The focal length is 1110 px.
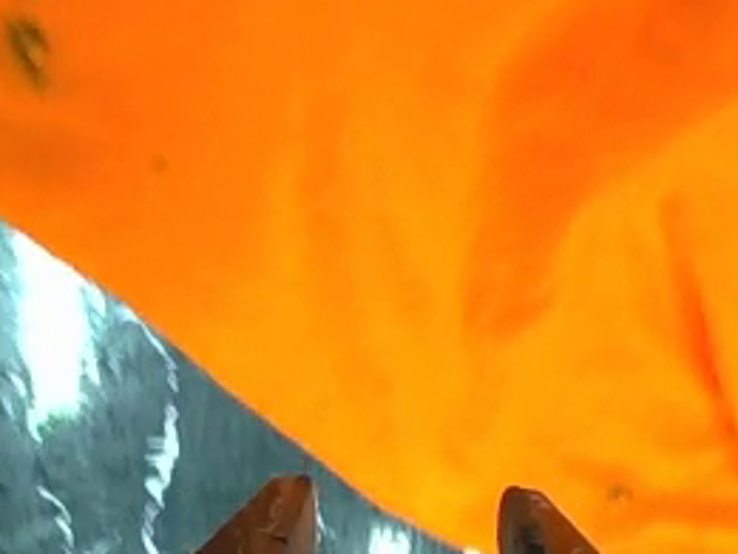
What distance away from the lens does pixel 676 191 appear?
0.23 m

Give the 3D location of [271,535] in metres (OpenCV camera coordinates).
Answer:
(-0.010, 0.027, 0.113)

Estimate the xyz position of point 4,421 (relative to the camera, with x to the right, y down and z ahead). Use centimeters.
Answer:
(-6.6, 2.7, 20.3)

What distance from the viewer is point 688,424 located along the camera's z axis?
26.5 centimetres

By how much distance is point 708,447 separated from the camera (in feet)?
0.90

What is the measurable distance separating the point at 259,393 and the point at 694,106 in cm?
10.1

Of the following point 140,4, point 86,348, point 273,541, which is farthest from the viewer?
point 86,348

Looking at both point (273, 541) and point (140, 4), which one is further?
point (140, 4)

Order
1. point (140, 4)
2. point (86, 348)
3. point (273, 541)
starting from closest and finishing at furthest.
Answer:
point (273, 541) → point (140, 4) → point (86, 348)

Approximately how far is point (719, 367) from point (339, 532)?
9.7 centimetres

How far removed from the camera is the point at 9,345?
0.20m

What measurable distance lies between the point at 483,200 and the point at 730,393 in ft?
0.32

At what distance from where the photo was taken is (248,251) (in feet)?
0.64

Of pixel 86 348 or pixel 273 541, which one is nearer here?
pixel 273 541

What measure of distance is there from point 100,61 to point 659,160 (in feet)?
0.36

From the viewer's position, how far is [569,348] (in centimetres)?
23.6

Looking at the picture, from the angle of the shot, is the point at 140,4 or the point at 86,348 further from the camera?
the point at 86,348

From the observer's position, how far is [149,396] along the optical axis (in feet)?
0.70

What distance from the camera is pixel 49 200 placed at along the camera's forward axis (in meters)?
0.18

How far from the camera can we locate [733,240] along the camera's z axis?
0.24 meters

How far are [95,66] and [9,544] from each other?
9.8 centimetres

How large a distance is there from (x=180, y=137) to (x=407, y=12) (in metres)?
0.04

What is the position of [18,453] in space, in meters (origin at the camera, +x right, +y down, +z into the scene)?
(-0.065, 0.033, 0.207)
